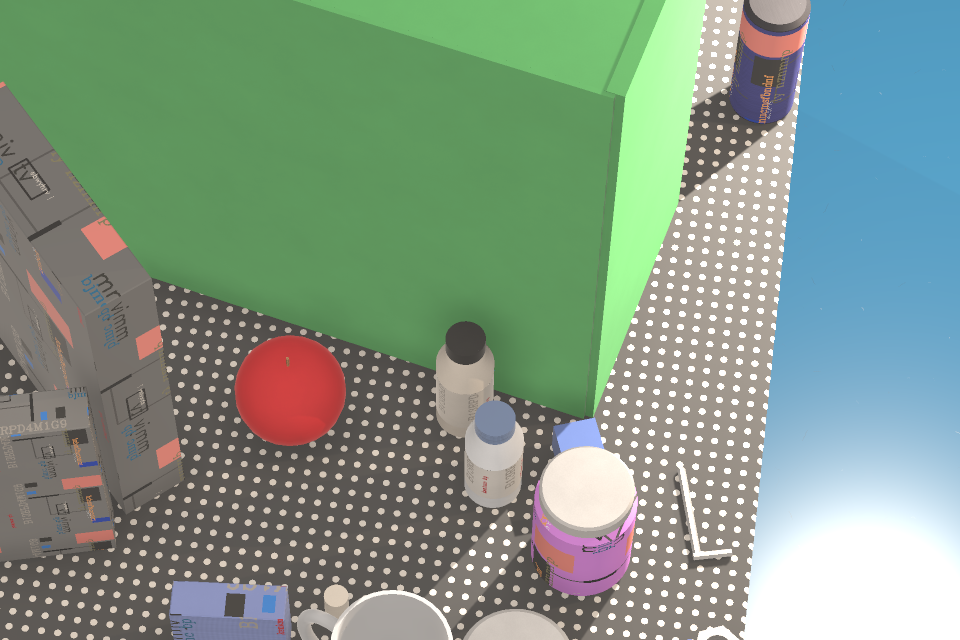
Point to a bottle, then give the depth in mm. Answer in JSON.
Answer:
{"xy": [493, 455], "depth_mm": 2036}

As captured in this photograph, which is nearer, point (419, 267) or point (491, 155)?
point (491, 155)

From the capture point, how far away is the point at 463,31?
180.2 cm

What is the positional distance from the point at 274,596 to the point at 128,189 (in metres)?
0.339

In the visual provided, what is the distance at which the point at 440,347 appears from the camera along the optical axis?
212.8cm

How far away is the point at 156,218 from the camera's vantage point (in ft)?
6.953

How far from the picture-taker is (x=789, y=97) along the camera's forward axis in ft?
7.426

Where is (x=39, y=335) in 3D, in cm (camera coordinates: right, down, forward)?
(-32.1, 1.1, 202.1)

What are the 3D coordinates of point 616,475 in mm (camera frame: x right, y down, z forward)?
(98, 112, 1993)

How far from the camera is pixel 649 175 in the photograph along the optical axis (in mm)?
2015

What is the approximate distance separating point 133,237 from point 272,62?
323mm

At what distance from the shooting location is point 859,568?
2.763 meters

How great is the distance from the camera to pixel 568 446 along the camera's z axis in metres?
2.092

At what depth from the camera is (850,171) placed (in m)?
3.008

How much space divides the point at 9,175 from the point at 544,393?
18.27 inches

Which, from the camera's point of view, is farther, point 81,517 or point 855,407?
point 855,407

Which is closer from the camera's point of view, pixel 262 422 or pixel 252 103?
pixel 252 103

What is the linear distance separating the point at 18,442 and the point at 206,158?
255mm

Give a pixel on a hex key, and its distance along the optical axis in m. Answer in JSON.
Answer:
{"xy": [692, 524], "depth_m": 2.090}
